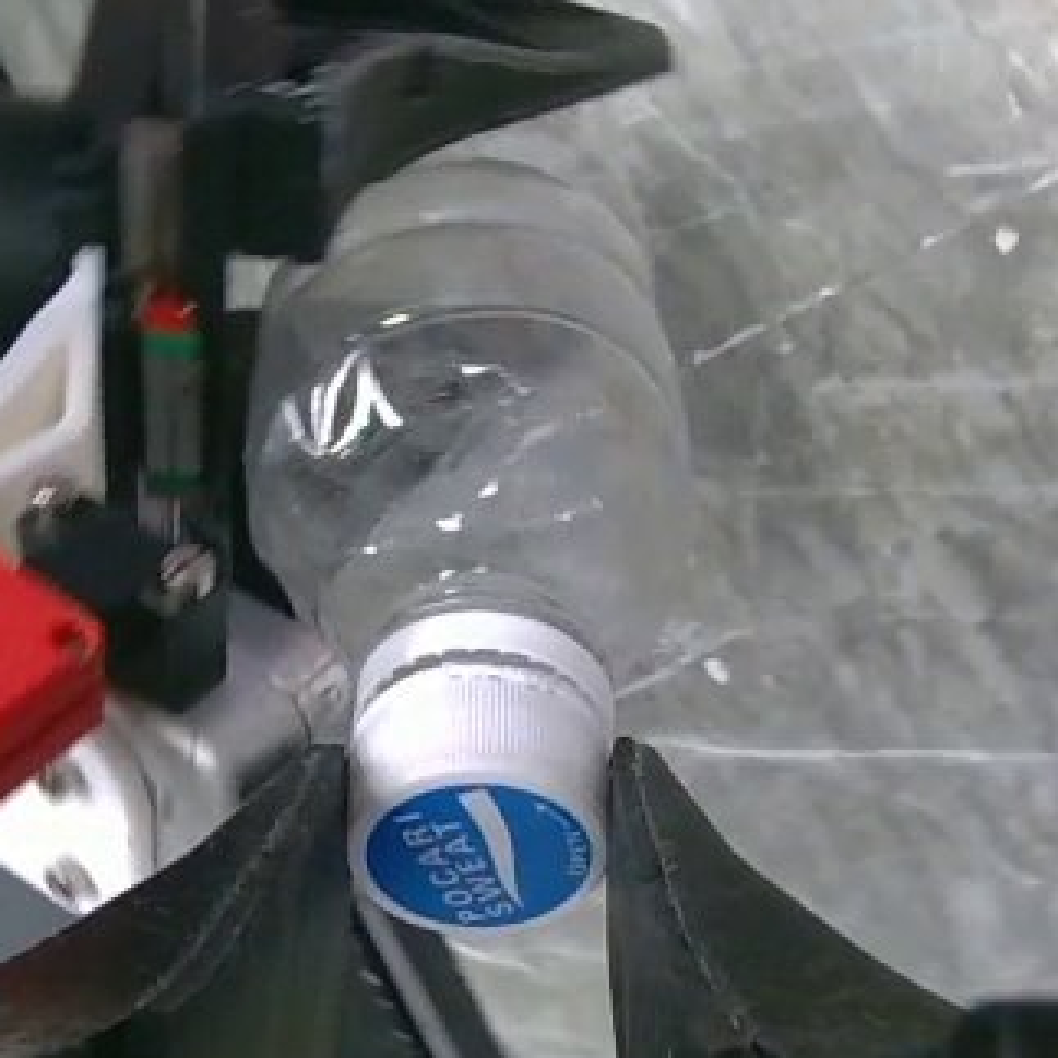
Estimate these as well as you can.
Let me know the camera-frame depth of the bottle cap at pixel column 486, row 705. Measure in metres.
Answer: I'd estimate 0.131 metres.
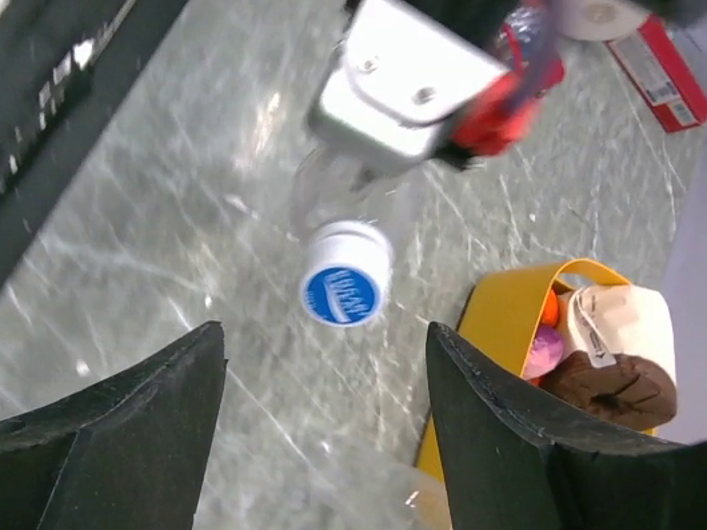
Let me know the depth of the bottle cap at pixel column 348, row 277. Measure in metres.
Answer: I'd estimate 0.171 metres.
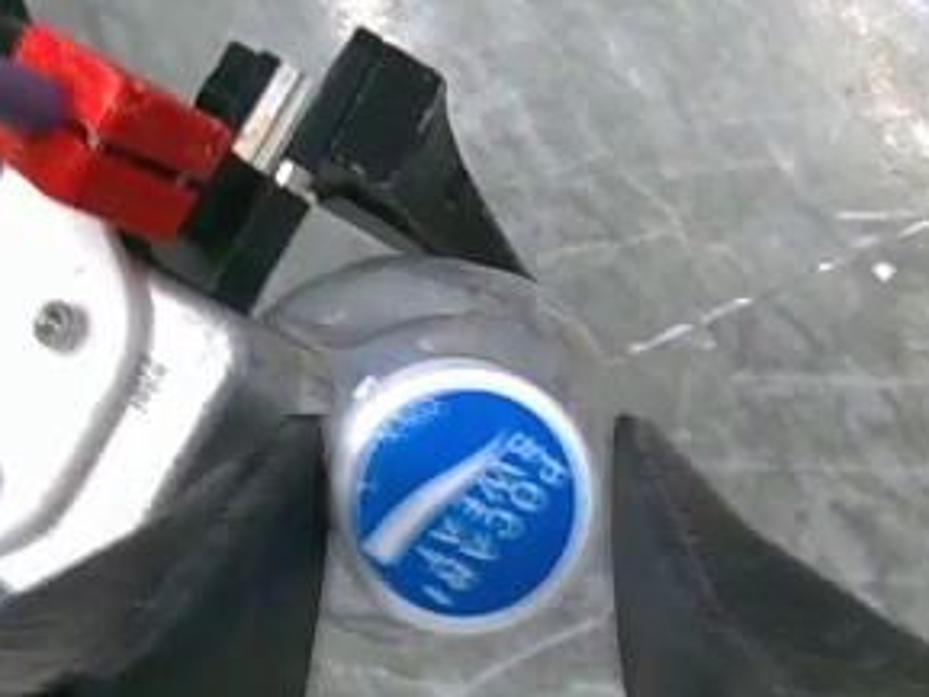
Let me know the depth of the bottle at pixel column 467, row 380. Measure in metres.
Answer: I'd estimate 0.133 metres.
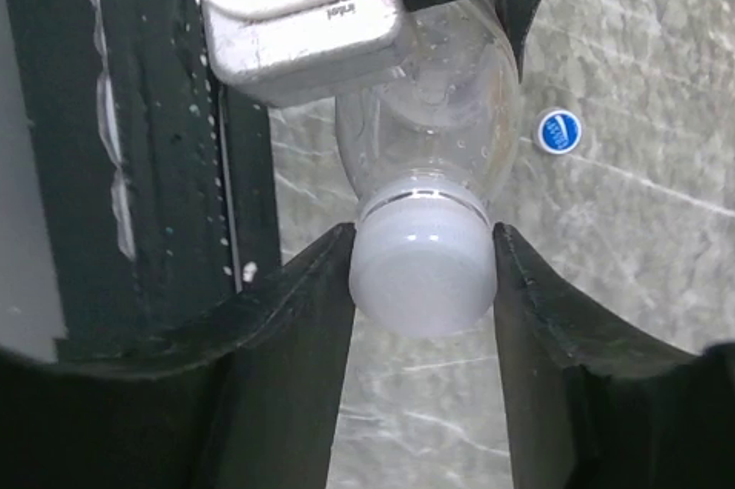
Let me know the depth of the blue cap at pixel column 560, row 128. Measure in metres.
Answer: I'd estimate 0.401 metres.
